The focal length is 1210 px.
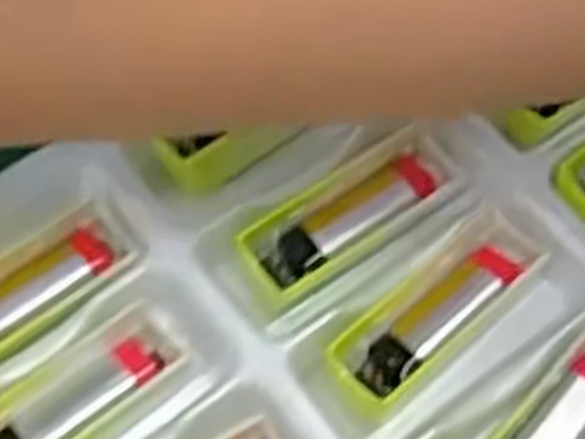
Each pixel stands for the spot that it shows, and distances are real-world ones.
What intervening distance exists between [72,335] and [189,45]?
11.7cm

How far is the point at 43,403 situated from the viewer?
379 mm

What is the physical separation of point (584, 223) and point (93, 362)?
0.171 metres

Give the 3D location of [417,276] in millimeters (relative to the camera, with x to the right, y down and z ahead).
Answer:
(41, 19, 400)

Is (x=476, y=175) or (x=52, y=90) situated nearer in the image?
(x=52, y=90)

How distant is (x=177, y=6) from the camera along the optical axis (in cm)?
31.4

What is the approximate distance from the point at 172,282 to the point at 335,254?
55mm

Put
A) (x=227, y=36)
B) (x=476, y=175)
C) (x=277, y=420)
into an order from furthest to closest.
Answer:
(x=476, y=175) > (x=277, y=420) > (x=227, y=36)

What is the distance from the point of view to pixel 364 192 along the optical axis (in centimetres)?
41.8

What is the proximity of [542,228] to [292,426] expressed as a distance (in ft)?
0.363

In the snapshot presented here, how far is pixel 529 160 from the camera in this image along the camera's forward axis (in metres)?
0.419

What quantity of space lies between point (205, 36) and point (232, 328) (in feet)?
0.359

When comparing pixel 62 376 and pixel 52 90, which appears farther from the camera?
pixel 62 376

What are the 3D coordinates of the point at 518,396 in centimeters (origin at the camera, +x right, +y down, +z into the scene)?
(7.2, 5.6, 38.5)

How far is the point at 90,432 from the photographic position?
0.371 meters

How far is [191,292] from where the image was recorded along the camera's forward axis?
0.399 m

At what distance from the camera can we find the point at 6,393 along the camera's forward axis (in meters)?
0.380

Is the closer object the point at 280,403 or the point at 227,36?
the point at 227,36

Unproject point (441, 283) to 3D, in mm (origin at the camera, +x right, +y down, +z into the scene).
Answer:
(49, 21, 401)

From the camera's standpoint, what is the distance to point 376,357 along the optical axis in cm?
39.3

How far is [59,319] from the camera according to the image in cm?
39.1

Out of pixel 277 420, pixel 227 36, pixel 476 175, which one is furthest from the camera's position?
pixel 476 175
